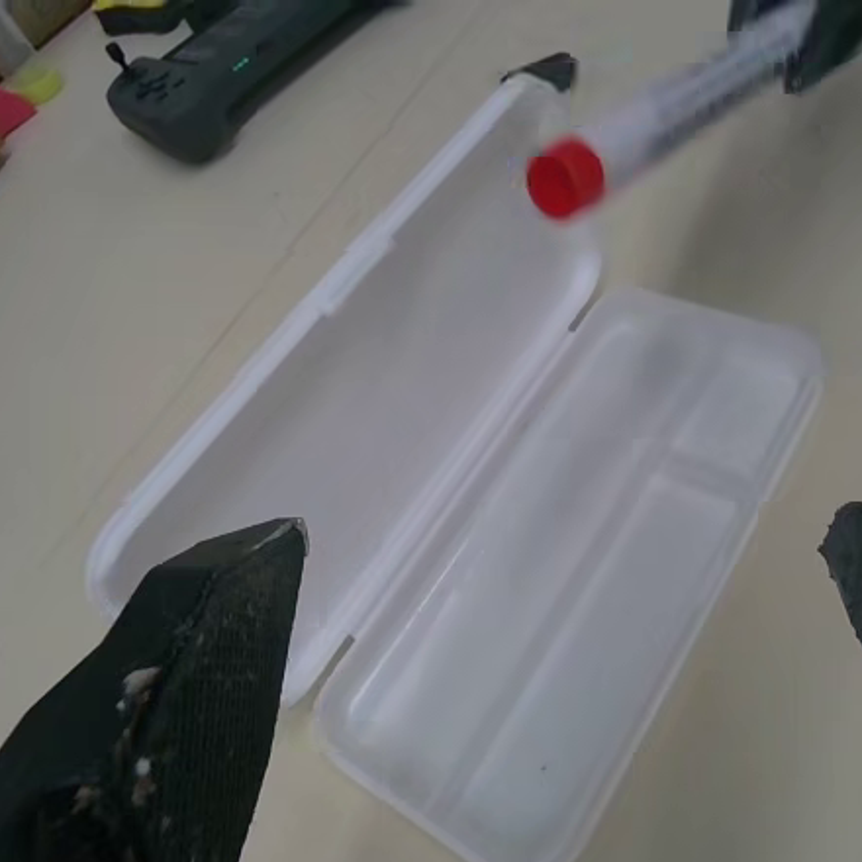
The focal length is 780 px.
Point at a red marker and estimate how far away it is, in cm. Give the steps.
Pixel: (588, 165)
Edge pixels: (661, 81), (695, 136)
Size in pixels = √((695 − 661)² + (136 − 81)²) = 65 px
True size ≈ 1.6 cm
Depth = focal length × true size ÷ size in pixels = 780 × 1.6 ÷ 65 = 19.2 cm
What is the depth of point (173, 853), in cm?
6.3
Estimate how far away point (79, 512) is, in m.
0.306
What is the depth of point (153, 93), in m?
0.412
